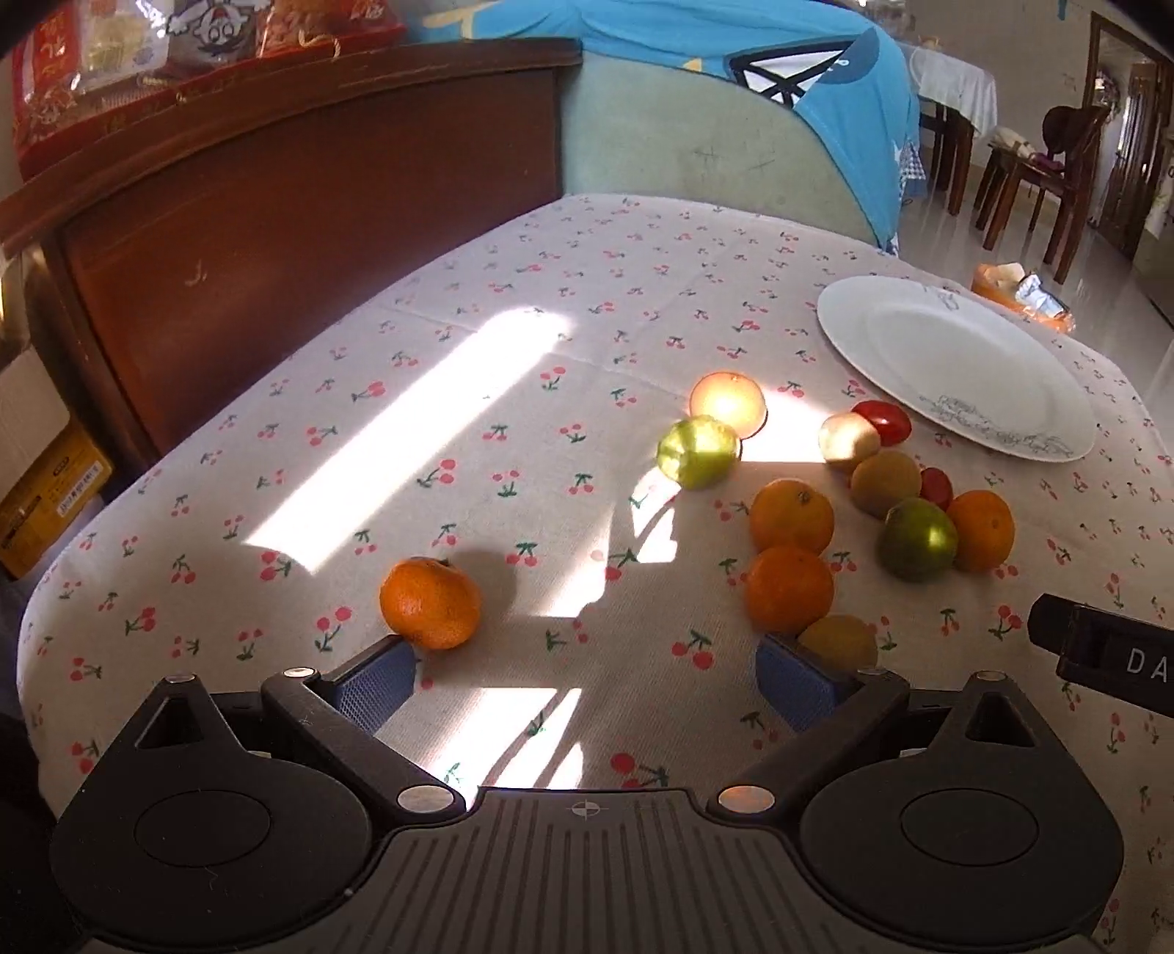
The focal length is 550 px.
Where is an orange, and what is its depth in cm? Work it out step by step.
Position in the image: (430, 601)
Endpoints: (385, 581), (476, 626)
Apparent size = √((476 - 385)² + (626 - 581)²) = 102 px
True size ≈ 3.1 cm
Distance from the camera = focal length × true size / apparent size = 550 × 3.1 / 102 = 16.7 cm
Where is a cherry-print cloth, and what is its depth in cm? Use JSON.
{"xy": [483, 415], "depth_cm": 24.7}
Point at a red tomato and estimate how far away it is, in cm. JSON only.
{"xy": [890, 422], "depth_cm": 23.0}
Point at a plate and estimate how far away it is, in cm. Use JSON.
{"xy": [931, 346], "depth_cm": 30.0}
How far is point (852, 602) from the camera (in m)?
0.180
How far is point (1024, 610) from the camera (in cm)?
17.1
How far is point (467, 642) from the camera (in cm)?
17.1
